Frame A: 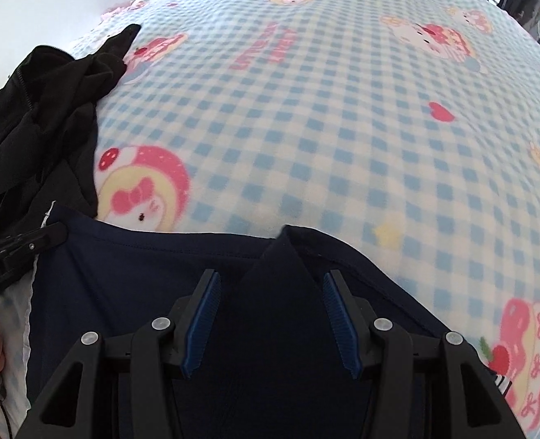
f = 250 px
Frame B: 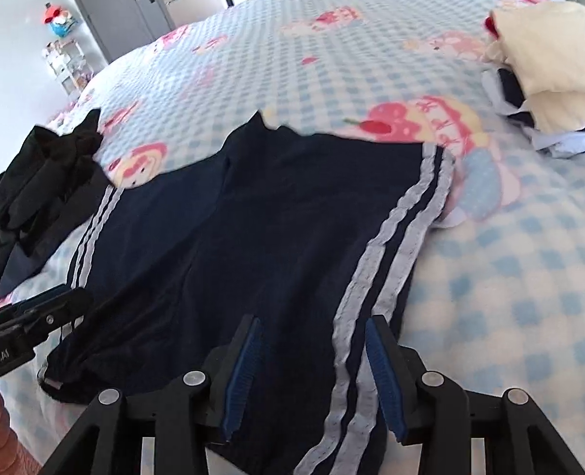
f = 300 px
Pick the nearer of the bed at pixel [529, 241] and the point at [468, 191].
the bed at pixel [529, 241]

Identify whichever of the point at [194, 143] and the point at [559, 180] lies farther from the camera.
the point at [194, 143]

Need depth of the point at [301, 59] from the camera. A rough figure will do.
0.45 metres

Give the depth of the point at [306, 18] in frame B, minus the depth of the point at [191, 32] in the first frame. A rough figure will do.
0.26 metres

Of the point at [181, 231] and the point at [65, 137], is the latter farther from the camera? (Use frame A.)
yep

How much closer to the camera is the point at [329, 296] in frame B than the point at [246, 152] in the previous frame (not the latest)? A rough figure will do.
0.04 metres

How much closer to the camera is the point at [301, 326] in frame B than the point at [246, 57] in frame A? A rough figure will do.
0.14 metres

